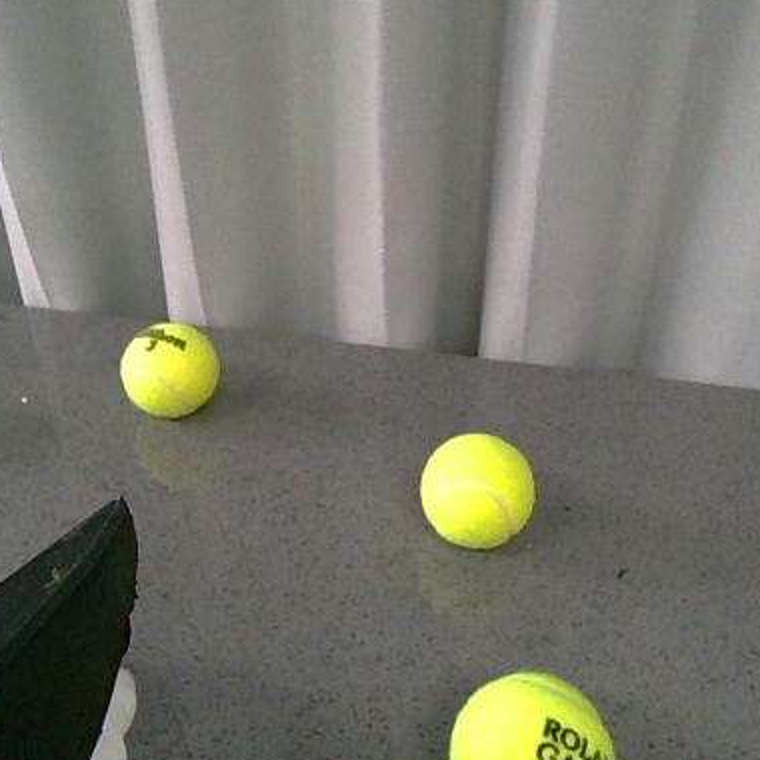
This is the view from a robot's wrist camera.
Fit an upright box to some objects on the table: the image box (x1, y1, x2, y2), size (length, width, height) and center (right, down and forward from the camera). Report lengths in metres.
yellow tennis ball: [420, 432, 534, 550]; [0.063, 0.038, 0.062]; [0.056, 0.074, 0.471] m

